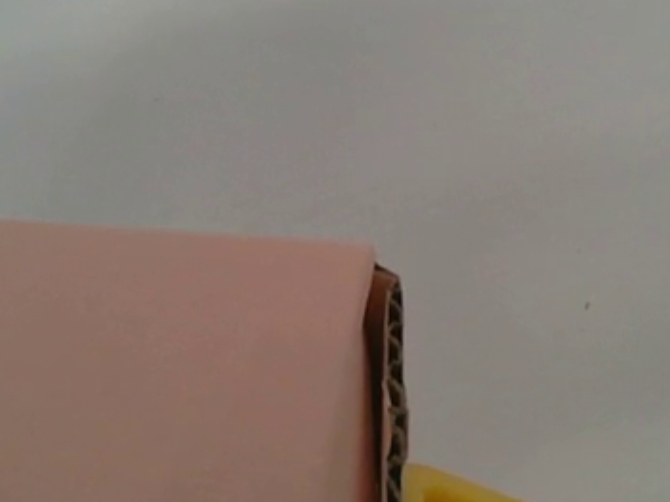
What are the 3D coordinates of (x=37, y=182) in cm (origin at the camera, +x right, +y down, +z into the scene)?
(-11.5, -2.7, 28.9)

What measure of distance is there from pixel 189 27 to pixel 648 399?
21.1 centimetres

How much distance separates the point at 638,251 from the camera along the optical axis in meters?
0.198

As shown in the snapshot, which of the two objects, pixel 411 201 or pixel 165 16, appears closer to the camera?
pixel 411 201

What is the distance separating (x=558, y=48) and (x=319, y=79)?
0.080m

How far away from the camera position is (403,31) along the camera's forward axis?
25.1 cm

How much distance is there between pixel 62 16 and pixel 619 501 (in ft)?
0.930

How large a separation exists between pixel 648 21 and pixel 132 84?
0.187 metres

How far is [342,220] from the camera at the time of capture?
23.4 cm

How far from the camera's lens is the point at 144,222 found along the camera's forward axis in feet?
0.867

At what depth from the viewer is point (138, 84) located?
0.288 m

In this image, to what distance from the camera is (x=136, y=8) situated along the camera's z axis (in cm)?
30.4

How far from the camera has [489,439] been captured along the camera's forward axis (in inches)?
7.70

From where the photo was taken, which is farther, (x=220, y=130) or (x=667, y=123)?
(x=220, y=130)

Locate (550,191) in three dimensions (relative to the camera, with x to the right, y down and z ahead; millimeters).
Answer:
(62, -17, 212)

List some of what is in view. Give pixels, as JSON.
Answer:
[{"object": "paper box", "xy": [52, 397]}]

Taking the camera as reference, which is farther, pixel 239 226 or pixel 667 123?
pixel 239 226

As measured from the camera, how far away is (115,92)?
0.955 feet
